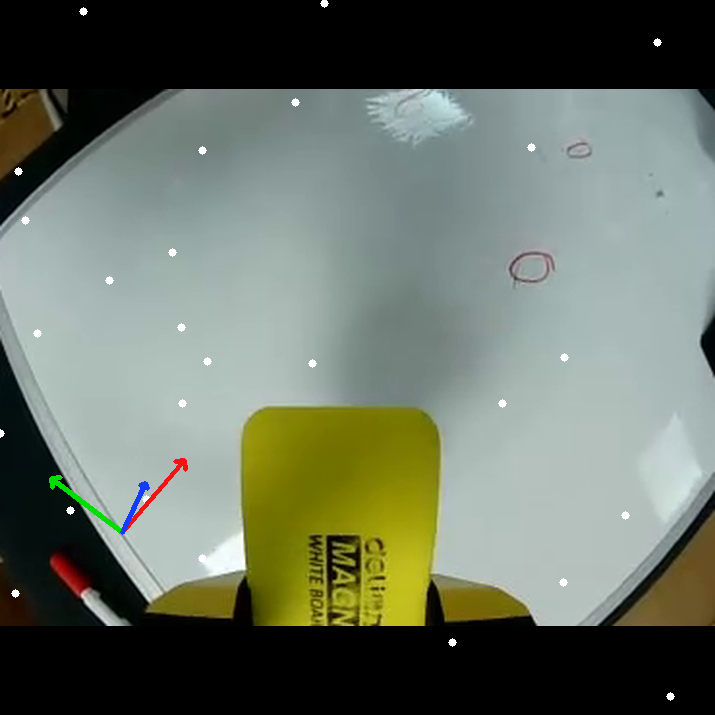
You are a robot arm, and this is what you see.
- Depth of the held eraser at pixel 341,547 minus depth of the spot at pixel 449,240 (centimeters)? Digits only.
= -18.4
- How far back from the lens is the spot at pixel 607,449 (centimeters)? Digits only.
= 25.9
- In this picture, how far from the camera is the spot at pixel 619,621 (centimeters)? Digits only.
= 25.4
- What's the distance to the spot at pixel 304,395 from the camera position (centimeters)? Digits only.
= 25.2
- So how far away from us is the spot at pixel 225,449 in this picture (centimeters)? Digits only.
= 24.4
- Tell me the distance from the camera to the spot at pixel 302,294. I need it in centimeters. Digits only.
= 26.1
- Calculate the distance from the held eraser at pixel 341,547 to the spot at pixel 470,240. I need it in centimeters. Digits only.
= 24.0
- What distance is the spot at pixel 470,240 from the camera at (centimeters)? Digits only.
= 27.3
